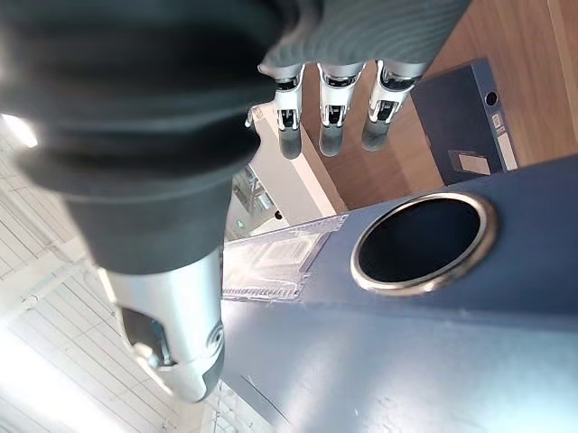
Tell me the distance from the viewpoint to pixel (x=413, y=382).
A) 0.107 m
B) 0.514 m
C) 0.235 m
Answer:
A)
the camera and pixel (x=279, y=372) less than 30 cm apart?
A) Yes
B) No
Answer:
A)
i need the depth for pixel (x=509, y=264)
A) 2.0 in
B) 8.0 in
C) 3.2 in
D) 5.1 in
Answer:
C)
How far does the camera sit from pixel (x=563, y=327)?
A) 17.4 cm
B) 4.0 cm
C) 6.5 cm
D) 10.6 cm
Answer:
C)
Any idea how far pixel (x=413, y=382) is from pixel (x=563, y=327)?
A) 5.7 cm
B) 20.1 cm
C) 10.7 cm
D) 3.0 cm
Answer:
A)
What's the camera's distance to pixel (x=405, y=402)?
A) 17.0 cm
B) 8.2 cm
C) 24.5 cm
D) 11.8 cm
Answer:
D)
